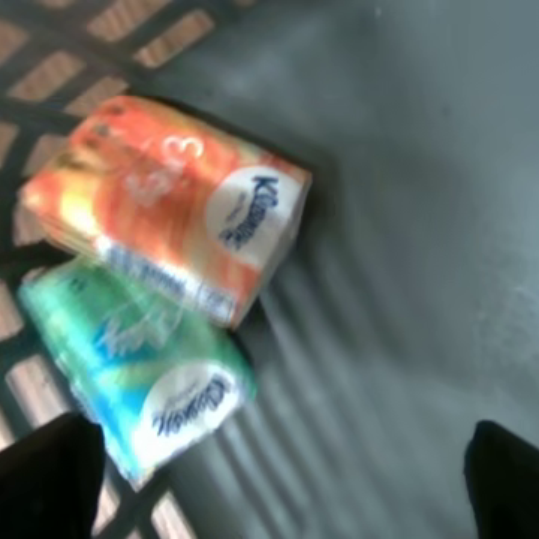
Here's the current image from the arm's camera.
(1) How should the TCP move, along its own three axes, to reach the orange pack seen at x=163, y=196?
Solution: 3.5cm to the left, then 2.7cm up, then 7.2cm forward
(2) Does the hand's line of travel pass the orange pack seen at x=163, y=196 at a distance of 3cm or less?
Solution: no
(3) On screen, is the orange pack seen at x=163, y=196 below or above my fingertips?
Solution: above
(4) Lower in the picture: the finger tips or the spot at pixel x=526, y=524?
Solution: the spot at pixel x=526, y=524
